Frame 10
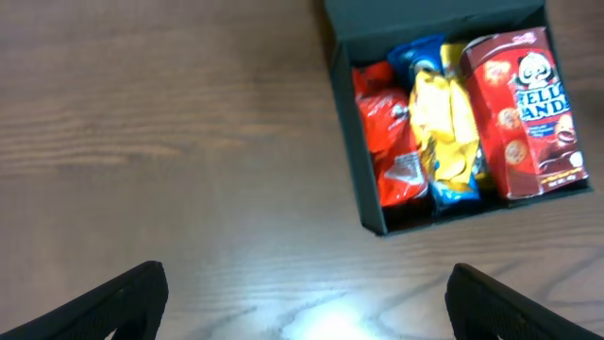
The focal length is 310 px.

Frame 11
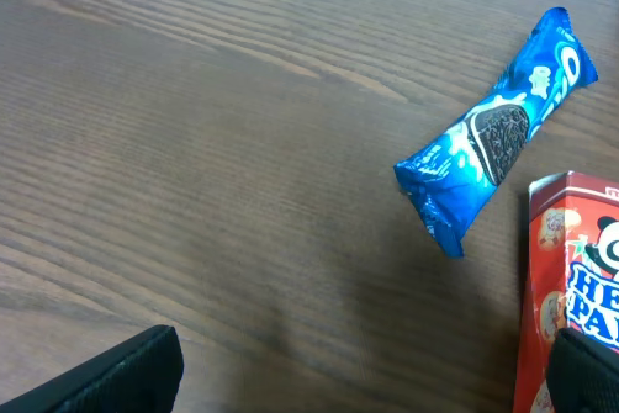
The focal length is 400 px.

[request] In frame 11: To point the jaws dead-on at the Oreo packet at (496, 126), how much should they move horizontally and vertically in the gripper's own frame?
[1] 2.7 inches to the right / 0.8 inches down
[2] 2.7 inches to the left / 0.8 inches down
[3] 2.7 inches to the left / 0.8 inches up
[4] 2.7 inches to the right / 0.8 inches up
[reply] 4
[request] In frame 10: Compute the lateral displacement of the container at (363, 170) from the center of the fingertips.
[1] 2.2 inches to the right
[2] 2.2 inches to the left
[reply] 1
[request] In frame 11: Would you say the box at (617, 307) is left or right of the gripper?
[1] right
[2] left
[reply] 1
